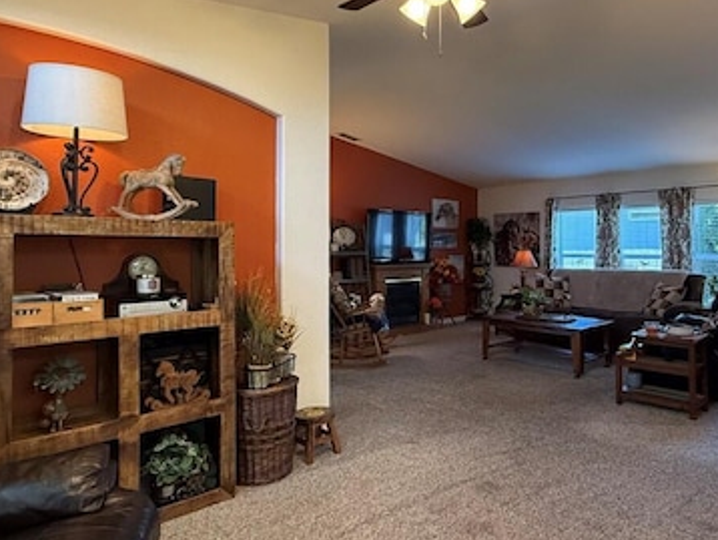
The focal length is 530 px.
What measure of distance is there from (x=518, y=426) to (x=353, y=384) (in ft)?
5.99

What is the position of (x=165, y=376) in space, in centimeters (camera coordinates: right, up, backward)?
(-92, -51, -286)

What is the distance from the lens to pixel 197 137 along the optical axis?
3.18m

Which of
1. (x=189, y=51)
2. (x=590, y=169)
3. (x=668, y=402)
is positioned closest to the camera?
(x=189, y=51)

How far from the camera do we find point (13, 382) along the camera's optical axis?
266 centimetres

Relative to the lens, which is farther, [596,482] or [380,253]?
[380,253]

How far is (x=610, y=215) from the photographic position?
749 centimetres

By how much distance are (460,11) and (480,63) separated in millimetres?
2317

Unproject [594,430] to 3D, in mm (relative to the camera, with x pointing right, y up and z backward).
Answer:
(1637, -1101, -3532)

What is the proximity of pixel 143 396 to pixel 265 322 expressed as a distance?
2.20 feet

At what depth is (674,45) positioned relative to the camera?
3.54 metres

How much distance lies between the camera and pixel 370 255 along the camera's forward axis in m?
7.89

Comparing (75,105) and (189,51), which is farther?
(189,51)

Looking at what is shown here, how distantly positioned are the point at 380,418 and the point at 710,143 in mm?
4870

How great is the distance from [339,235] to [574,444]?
4894 millimetres

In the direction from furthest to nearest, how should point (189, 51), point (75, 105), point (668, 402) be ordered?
1. point (668, 402)
2. point (189, 51)
3. point (75, 105)

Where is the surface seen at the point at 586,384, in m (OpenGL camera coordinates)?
(2.10, -1.04, -4.68)

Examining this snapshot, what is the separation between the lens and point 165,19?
3007mm

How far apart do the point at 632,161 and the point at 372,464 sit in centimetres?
563

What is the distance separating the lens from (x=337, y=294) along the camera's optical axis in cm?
619

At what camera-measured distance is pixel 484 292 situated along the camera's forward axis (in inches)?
362

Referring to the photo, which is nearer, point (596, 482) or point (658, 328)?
point (596, 482)

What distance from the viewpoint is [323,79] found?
11.5ft
